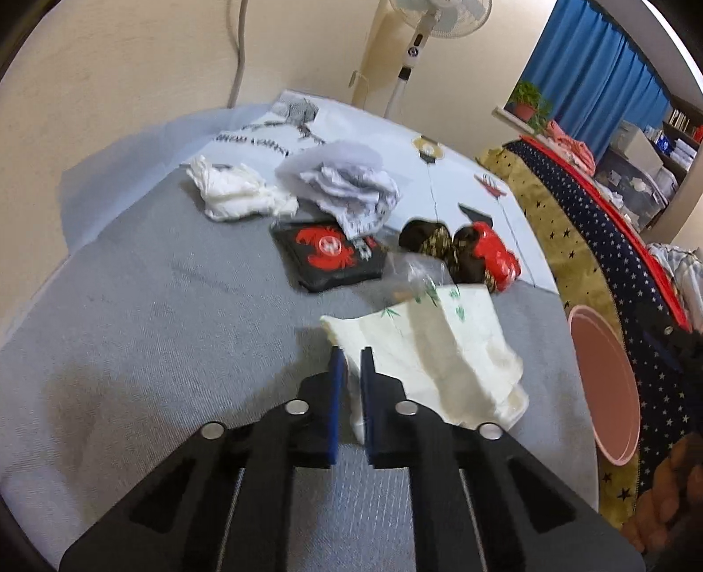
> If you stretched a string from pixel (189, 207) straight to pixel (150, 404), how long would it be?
roughly 6.1 inches
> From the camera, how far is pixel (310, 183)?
roughly 8.6 inches
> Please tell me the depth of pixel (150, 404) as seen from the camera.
roughly 3.9 inches
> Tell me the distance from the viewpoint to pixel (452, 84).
roughly 42.3 inches
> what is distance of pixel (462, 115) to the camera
roughly 47.1 inches
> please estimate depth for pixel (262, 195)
roughly 8.0 inches
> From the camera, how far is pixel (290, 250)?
roughly 7.4 inches
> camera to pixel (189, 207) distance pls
roughly 7.4 inches
